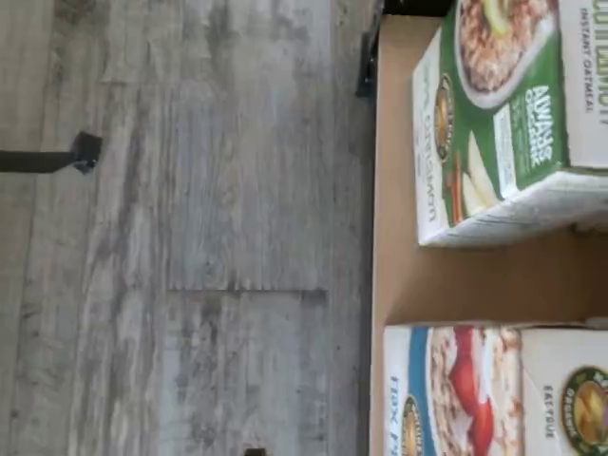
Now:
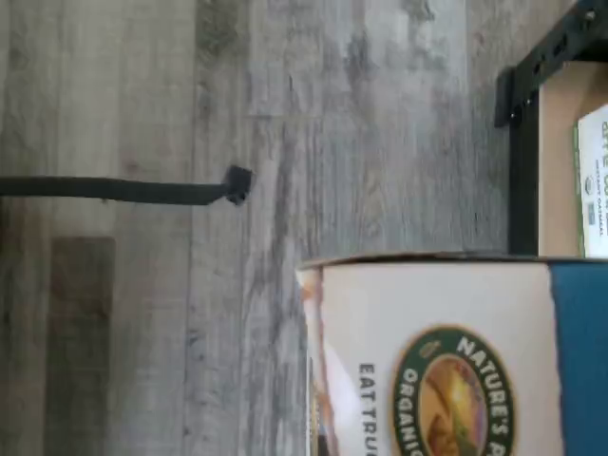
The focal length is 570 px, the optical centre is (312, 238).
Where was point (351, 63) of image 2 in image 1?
[211, 31]
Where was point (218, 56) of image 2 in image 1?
[75, 25]
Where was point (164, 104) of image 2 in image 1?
[17, 71]
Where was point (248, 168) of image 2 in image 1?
[99, 135]
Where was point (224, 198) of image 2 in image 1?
[72, 165]
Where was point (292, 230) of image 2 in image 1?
[142, 199]
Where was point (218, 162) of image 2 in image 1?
[67, 130]
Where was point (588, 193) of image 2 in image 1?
[417, 144]
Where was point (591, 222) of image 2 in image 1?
[419, 174]
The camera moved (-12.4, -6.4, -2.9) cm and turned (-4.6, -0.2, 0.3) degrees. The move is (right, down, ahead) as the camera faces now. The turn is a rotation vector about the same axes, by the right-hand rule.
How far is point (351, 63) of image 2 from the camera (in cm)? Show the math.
Same point in image 1: (211, 31)
Lens distortion: small
Corrected for the turn = (211, 31) rotated by (4.6, 0.2, -0.3) degrees = (208, -22)
Parallax in x = 208 - 351 = -143 px
Pixels from centre = 208 - 312 = -104 px
Depth = (focal length * move right - pixels from centre * move ahead) / parallax = (570 * (-12.4) - (-104) * (-2.9)) / (-143) = (-7068 - 301.6) / (-143) = -7369.6 / (-143) = 51.5 cm
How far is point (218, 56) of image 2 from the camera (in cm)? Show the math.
Same point in image 1: (75, 25)
Lens distortion: small
Corrected for the turn = (75, 25) rotated by (4.6, 0.2, -0.3) degrees = (68, -27)
Parallax in x = 68 - 218 = -150 px
Pixels from centre = 68 - 312 = -244 px
Depth = (focal length * move right - pixels from centre * move ahead) / parallax = (570 * (-12.4) - (-244) * (-2.9)) / (-150) = (-7068 - 707.6) / (-150) = -7775.6 / (-150) = 51.8 cm
